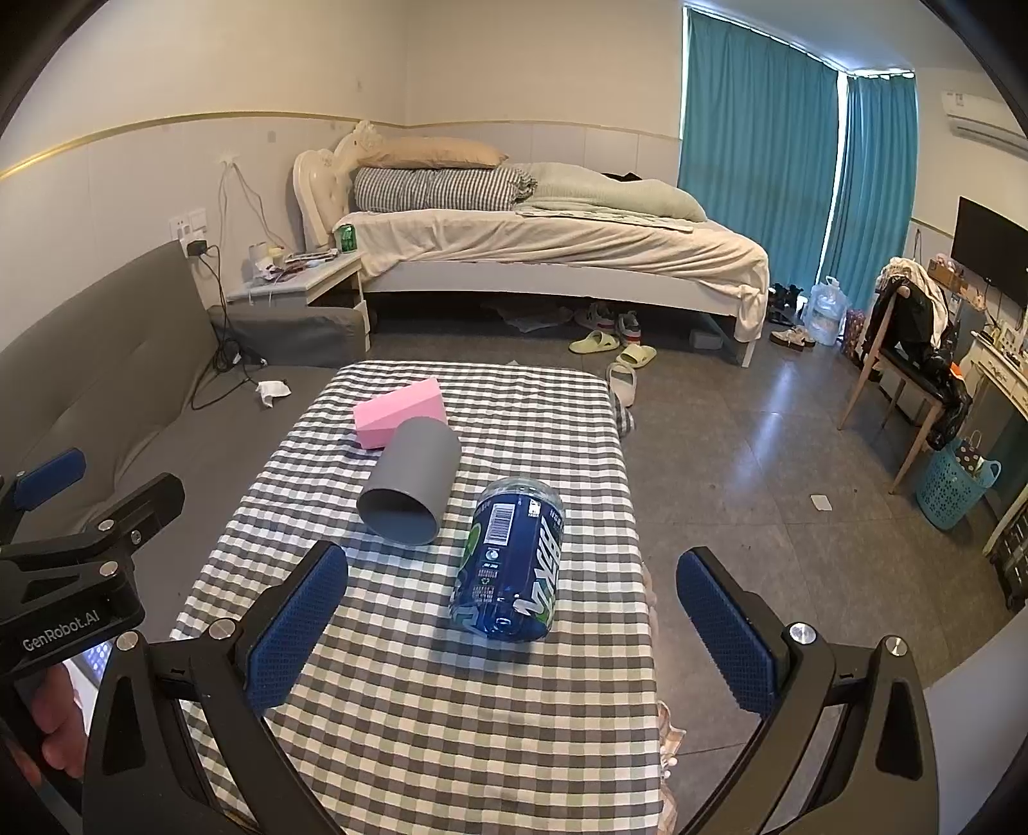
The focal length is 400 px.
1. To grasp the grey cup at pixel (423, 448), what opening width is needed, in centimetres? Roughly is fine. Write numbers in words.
seven centimetres
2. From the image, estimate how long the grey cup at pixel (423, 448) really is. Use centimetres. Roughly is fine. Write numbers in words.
eleven centimetres
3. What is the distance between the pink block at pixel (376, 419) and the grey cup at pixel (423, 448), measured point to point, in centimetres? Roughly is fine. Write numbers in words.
nine centimetres
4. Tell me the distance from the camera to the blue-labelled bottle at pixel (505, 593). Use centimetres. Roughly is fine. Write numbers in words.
twenty-two centimetres
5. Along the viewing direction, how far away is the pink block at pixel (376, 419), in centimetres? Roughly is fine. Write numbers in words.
thirty-nine centimetres
